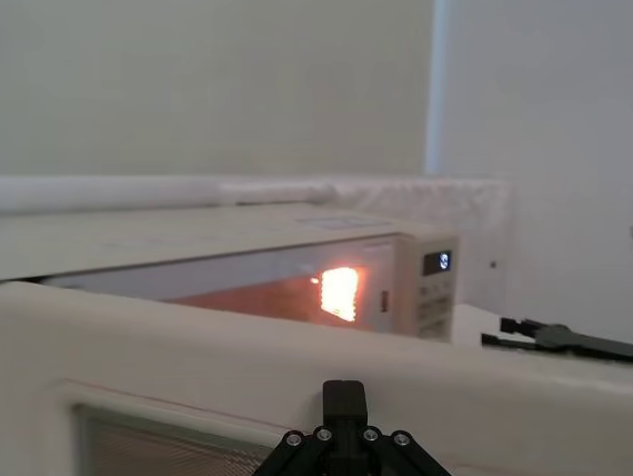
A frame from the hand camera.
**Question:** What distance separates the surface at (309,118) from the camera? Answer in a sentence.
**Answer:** The camera is separated from the surface at (309,118) by 84.8 centimeters.

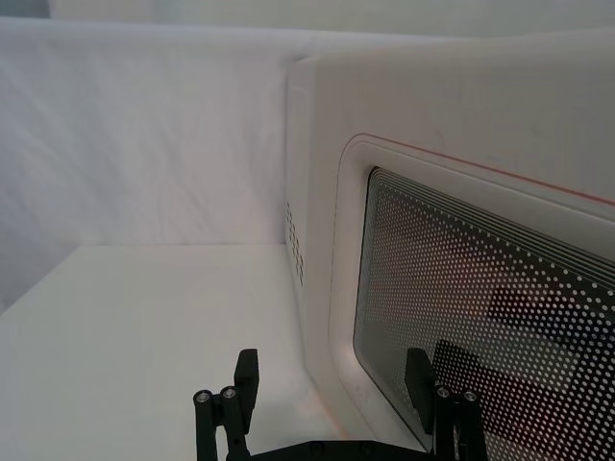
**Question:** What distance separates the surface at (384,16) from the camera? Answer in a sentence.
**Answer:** The camera is separated from the surface at (384,16) by 57.3 centimeters.

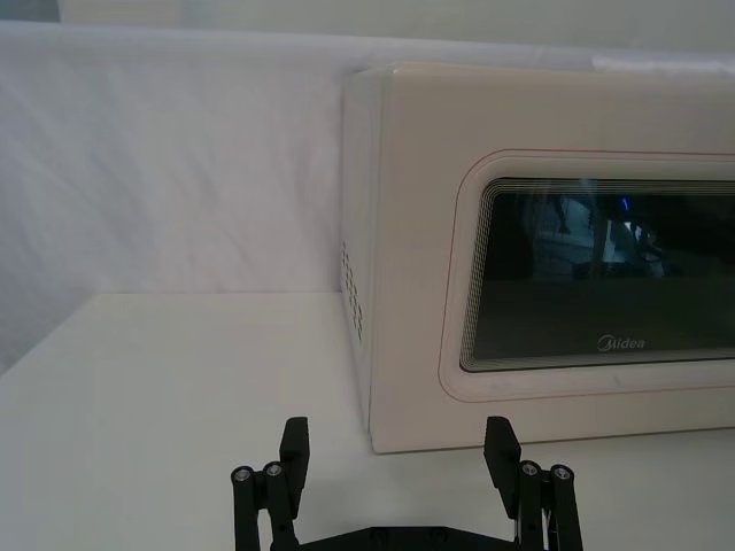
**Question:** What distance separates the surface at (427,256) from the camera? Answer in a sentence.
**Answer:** The camera is separated from the surface at (427,256) by 24.7 centimeters.

